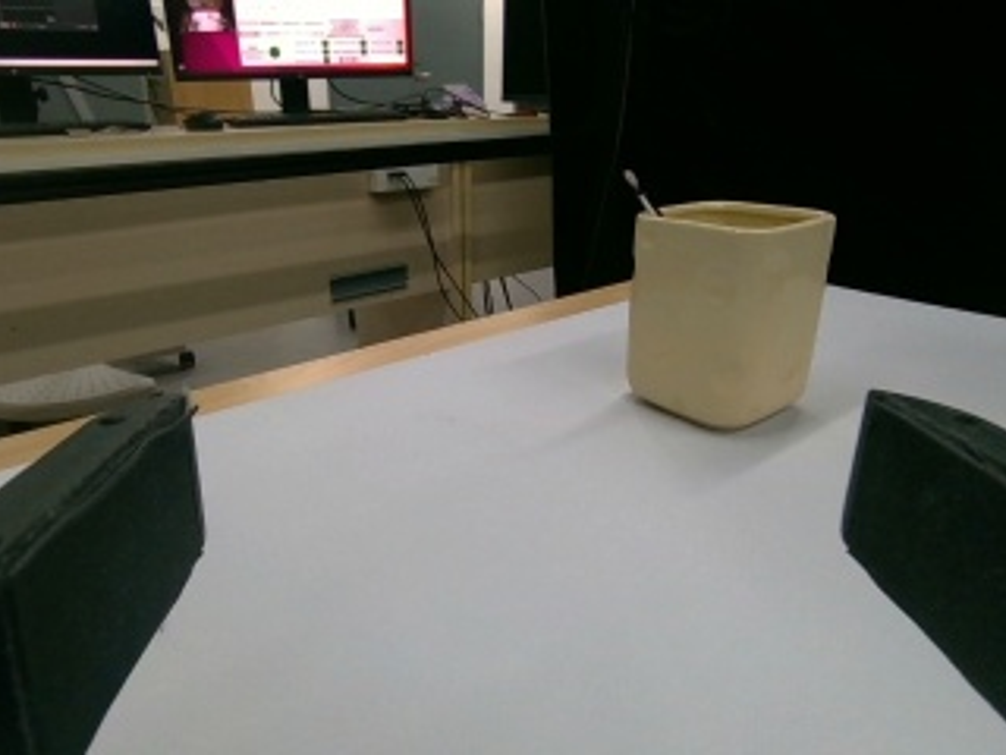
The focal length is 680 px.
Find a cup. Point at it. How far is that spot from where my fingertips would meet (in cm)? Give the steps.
Where the fingertips would meet: pixel (505, 422), depth ≈ 11.4 cm
Cup: pixel (730, 256), depth ≈ 32.8 cm
Ahead = object depth − fingertip depth = 32.8 − 11.4 = 21.4 cm
Right of the fingertips ≈ 12.7 cm
Down from the fingertips ≈ -6.6 cm
Distance = √(ahead² + right² + down²) = √(21.4² + 12.7² + (-6.6)²) = 25.7 cm
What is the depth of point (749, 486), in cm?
31.7
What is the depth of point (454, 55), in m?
2.943
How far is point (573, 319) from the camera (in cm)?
56.3
